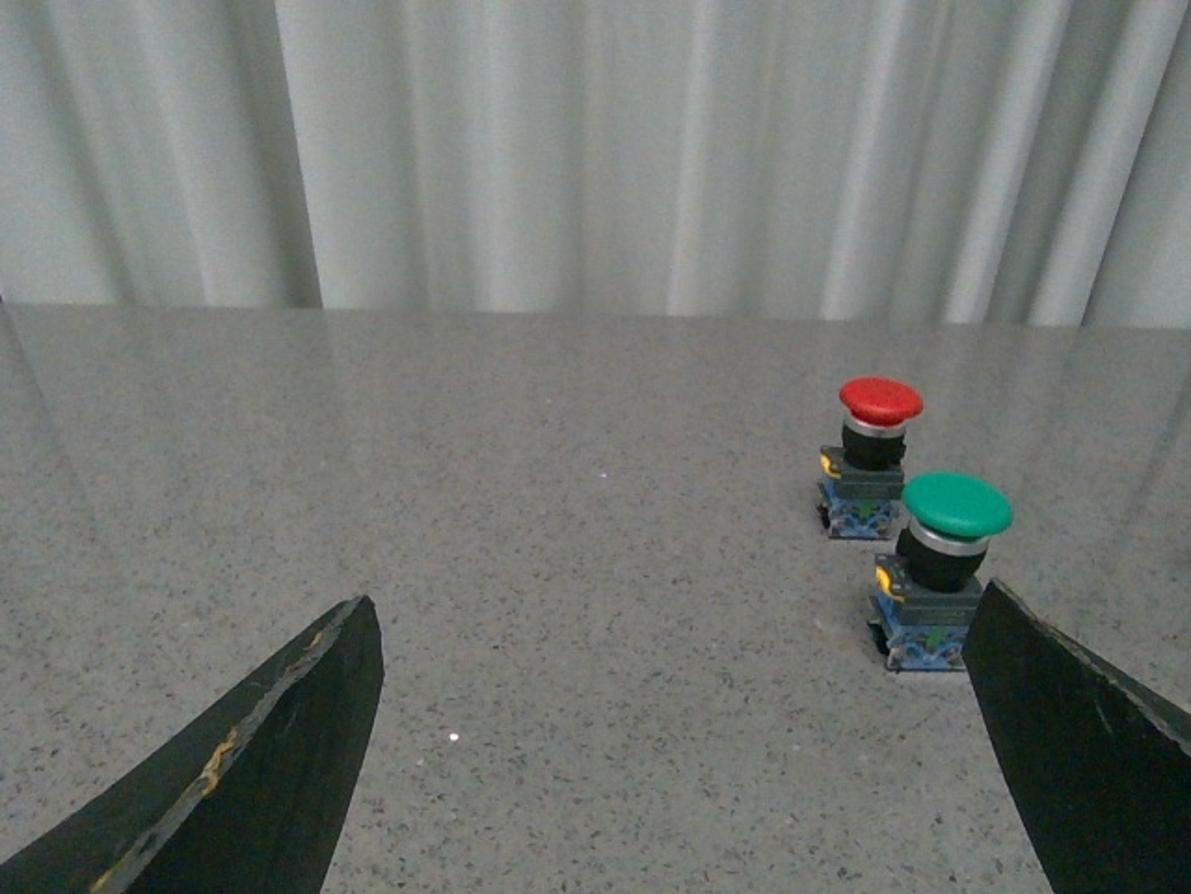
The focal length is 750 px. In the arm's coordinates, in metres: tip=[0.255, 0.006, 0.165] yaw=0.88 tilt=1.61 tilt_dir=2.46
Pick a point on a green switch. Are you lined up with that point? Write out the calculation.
Green switch: at (938, 595)
Going straight down, the gripper lands: below the picture
Error right in the picture ≈ 0.121 m
Error up in the picture ≈ 0.140 m
Picture right, in the arm's axes = (cos(yaw), sin(yaw)) = (cos(0.88), sin(0.88)) = (0.637, 0.771)
Picture up, in the arm's axes = (-sin(yaw), cos(yaw)) = (-0.771, 0.637)
Move = error right × picture right + error up × picture up = 0.121 × (0.637, 0.771) + 0.140 × (-0.771, 0.637) = (-0.031, 0.182) m
Target = tip + move = (0.255, 0.006) + (-0.031, 0.182) = (0.224, 0.188) m
Distance to move = √((-0.031)² + 0.182²) = 0.185 m
Lined up (within 0.02 m)? 0.185 ≥ 0.02, so no
